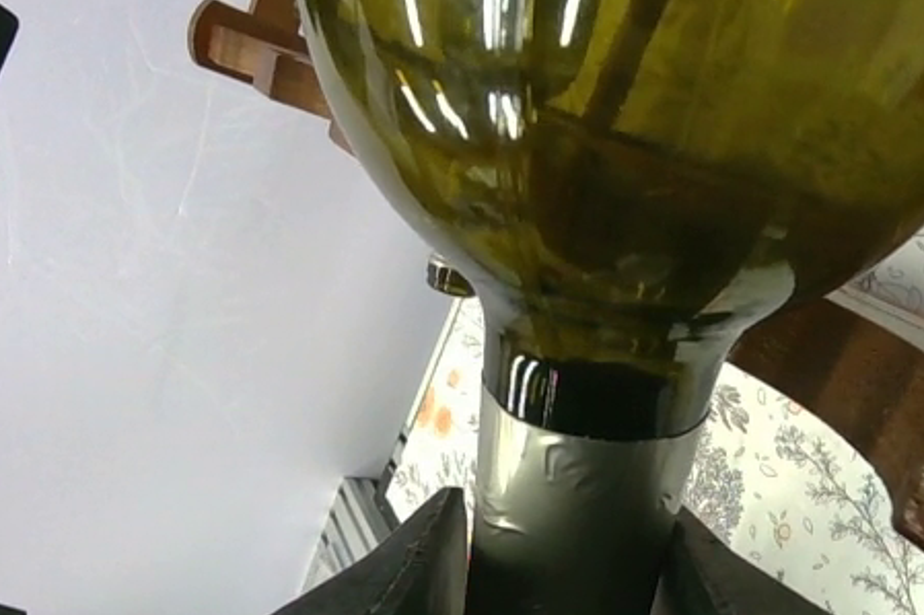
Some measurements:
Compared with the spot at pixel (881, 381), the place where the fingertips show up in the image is lower.
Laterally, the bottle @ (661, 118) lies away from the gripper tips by 11 mm right.
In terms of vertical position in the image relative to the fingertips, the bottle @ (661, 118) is further up.
